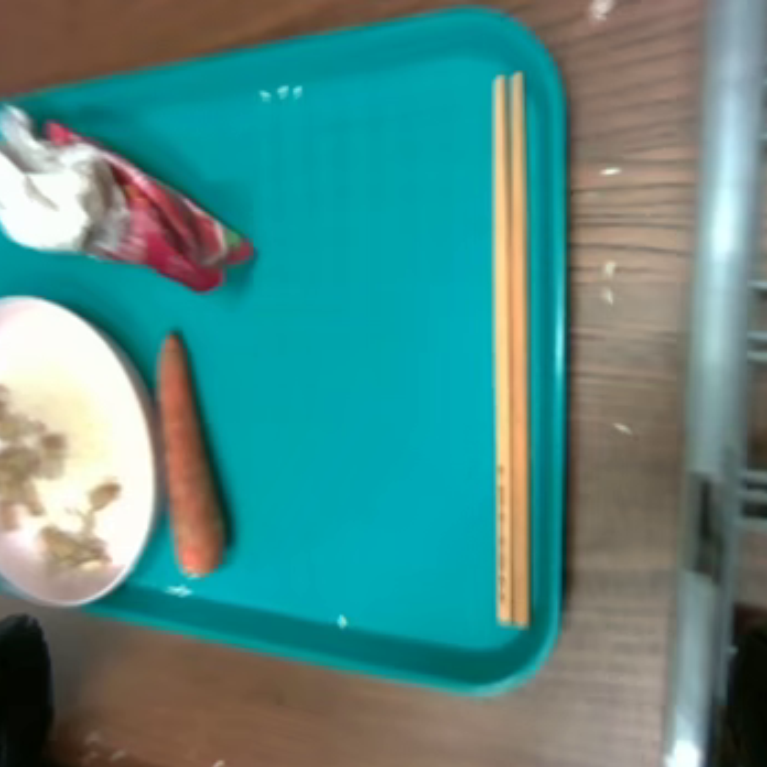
The teal tray seen at (318, 133) — how much sideways and how much up or down to line up?
3.6 cm left and 4.2 cm up.

From the fingertips, how far forward (along the gripper axis) is the teal tray seen at (318, 133)?
29.2 cm.

What is the forward (approach-axis) distance from the jaw tips to the small orange carrot seen at (197, 514)?
24.2 cm.

